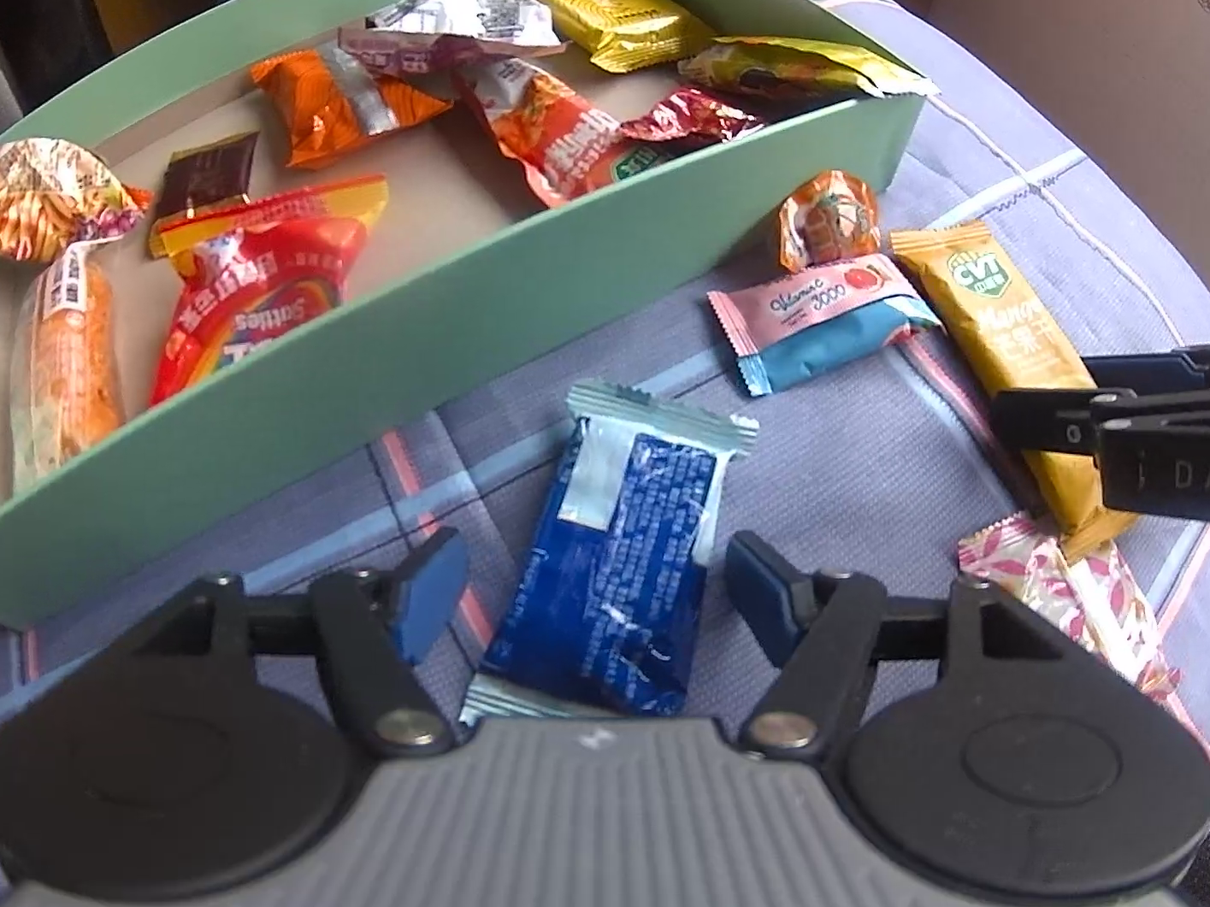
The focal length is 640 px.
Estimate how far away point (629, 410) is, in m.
0.172
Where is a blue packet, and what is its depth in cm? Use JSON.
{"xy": [632, 559], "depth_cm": 14.7}
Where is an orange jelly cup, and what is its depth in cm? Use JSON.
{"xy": [831, 217], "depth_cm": 20.1}
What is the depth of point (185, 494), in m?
0.142
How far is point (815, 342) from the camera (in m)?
0.189
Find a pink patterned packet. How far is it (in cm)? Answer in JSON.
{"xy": [1077, 594], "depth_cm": 14.0}
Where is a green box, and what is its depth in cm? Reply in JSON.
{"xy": [263, 430], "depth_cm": 14.4}
